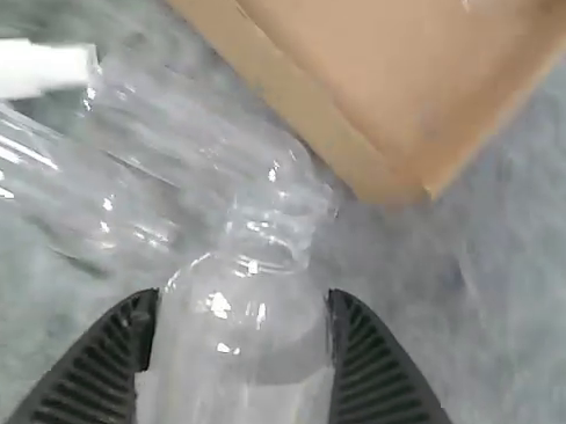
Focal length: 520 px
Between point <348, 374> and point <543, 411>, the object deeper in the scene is point <543, 411>.
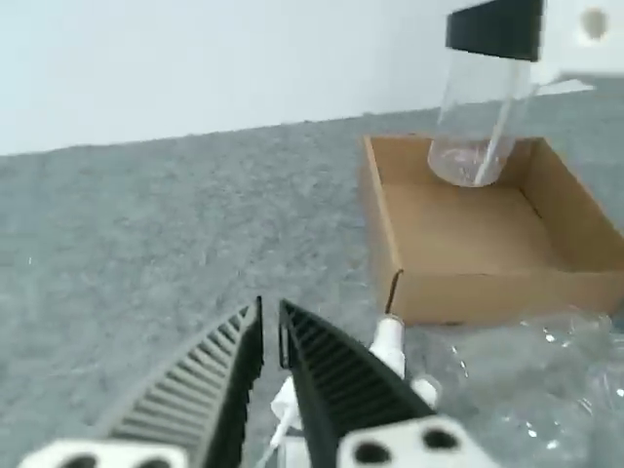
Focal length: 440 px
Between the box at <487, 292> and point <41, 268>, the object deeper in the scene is point <41, 268>.
